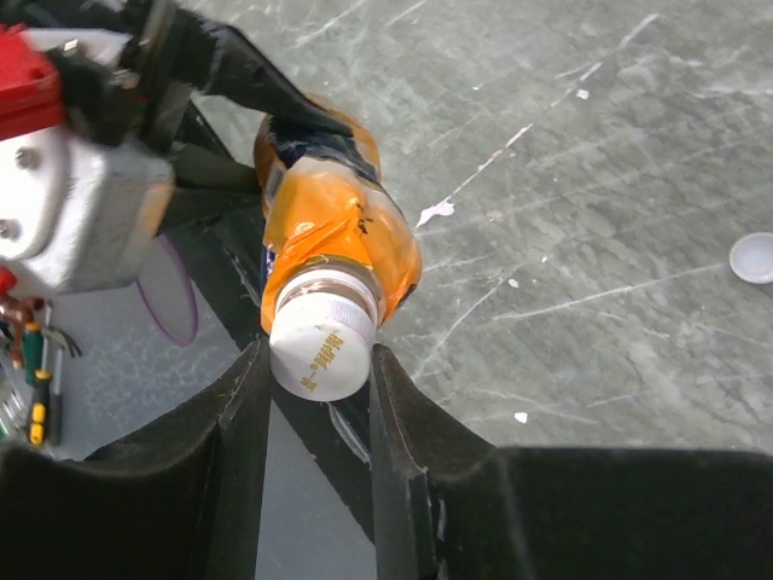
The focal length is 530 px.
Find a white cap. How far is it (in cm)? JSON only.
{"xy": [324, 326], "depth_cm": 13.7}
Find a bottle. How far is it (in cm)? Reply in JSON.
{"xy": [342, 260], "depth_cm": 15.7}
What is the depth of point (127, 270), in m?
0.150
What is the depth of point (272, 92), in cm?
22.1
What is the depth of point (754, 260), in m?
0.327
